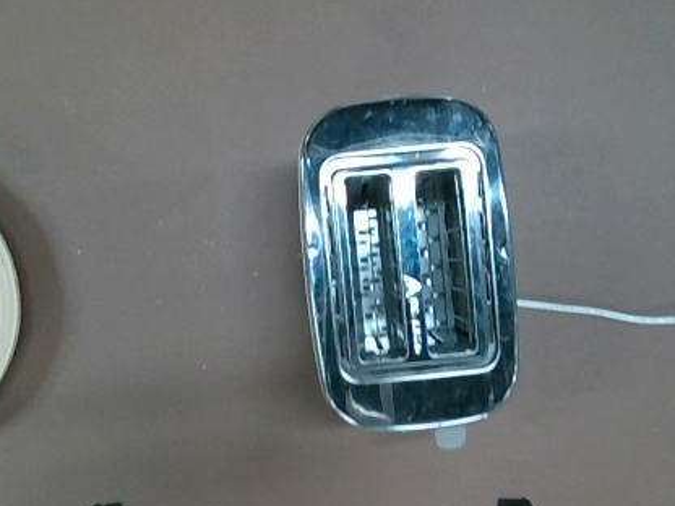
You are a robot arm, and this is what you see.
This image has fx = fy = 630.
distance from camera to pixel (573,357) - 63 centimeters
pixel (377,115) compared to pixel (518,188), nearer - pixel (377,115)
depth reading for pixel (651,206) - 63 centimeters
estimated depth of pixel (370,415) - 46 centimeters
